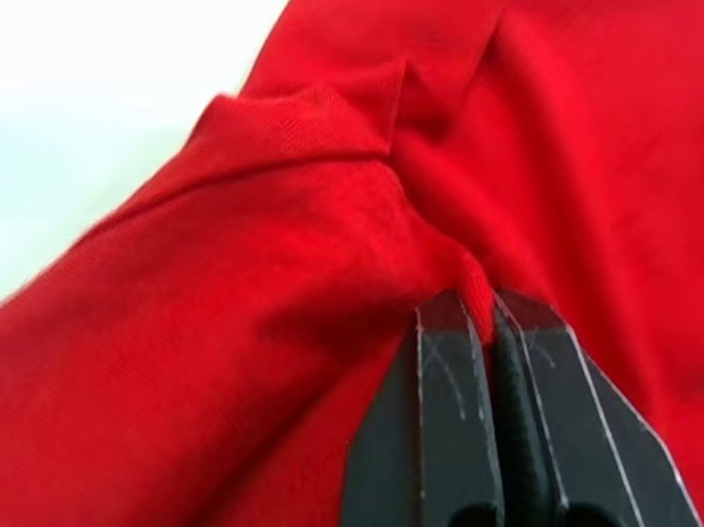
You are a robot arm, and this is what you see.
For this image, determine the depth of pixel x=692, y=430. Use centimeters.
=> 9.3 centimetres
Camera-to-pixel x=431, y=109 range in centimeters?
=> 11.4 centimetres
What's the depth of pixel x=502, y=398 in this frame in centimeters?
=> 7.3 centimetres
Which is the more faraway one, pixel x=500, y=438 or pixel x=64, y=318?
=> pixel x=64, y=318
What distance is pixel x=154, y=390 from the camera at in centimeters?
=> 8.7 centimetres
